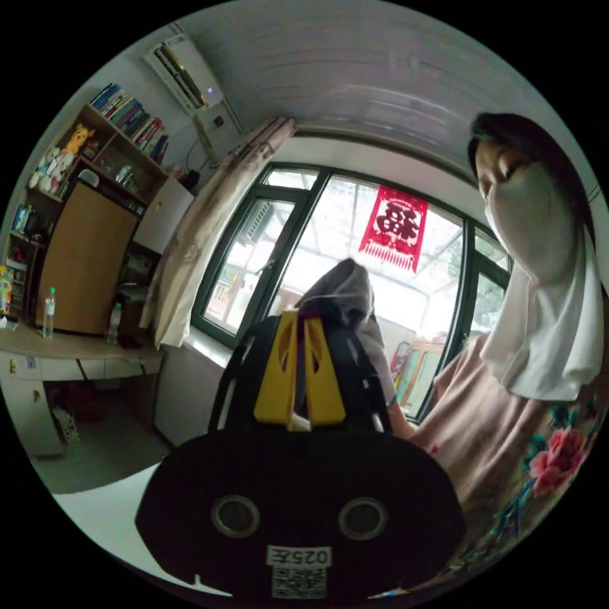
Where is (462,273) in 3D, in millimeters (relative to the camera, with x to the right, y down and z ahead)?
(1239, -301, 1065)

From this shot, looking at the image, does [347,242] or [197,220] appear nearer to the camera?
[197,220]

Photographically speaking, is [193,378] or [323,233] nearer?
[193,378]

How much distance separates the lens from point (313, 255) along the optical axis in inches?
52.89

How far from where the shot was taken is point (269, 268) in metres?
1.28

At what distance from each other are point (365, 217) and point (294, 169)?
895 millimetres

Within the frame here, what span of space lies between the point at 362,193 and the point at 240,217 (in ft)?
3.65

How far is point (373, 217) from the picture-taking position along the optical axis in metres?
1.26

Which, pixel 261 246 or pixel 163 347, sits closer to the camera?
pixel 163 347

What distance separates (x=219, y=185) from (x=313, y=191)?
778 mm

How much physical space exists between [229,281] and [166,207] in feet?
2.56

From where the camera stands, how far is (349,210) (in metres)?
1.33

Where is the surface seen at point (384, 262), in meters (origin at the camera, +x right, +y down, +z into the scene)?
(0.581, -0.360, 1.225)

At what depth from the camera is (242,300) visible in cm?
134.4

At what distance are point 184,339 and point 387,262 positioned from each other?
1.51 m

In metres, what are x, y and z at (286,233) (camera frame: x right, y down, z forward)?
(-0.161, -0.605, 1.302)

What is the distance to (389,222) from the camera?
1.23 meters

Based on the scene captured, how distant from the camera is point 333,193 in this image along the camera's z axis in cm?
136.8

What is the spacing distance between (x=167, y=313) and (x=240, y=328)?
559 millimetres

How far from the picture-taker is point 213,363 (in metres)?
0.91

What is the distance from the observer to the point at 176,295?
817mm
